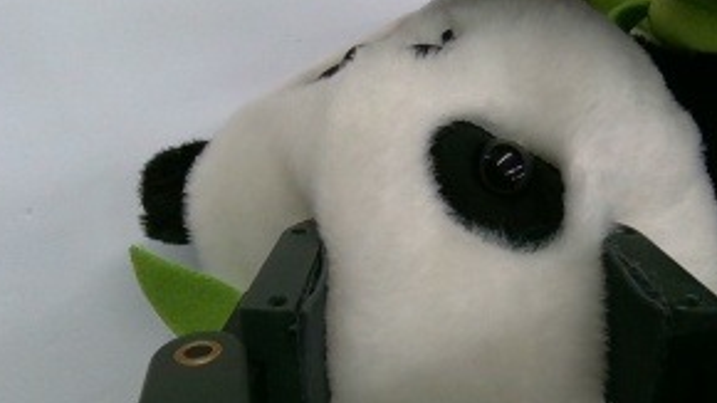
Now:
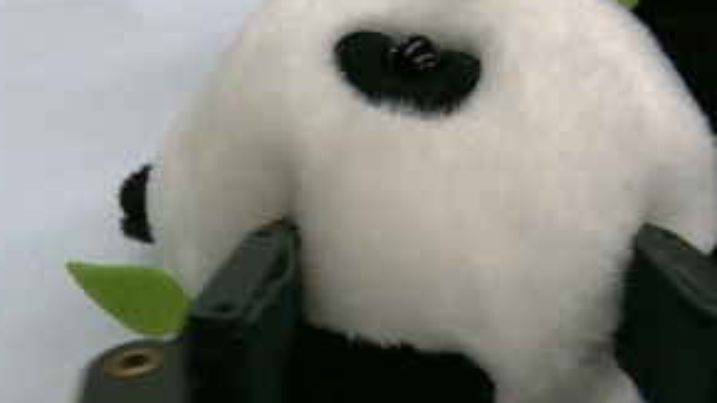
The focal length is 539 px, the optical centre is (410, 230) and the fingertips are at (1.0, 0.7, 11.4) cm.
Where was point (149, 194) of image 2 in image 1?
[189, 192]
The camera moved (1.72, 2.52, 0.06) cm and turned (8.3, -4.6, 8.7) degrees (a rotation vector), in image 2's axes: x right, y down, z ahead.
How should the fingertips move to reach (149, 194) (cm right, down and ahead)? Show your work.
In image 1: (189, 192)
Lens distortion: small
Without the rotation = (189, 192) rotated by (-8.3, 4.6, -8.7) degrees = (240, 300)
Disparity in y = 300 − 194 = 106 px
Pixels from centre = 300 − 230 = 70 px
Depth = (focal length × move down − pixels from centre × move ahead) / disparity = (539 × 2.52 − 70 × 0.06) / 106 = (1358.28 − 4.2) / 106 = 1354.08 / 106 = 12.8 cm
Right of the camera = (x − centre x) × depth / focal length = (149 − 410) × 12.8 / 539 = -6.2 cm
Down from the camera = (y − centre y) × depth / focal length = (194 − 230) × 12.8 / 539 = -0.9 cm
From the fingertips = (right, down, depth) − fingertips = (-6.2, -0.9, 12.8) − (1.0, 0.7, 11.4) = (-7.2, -1.6, 1.4) cm
Between the fingers? no
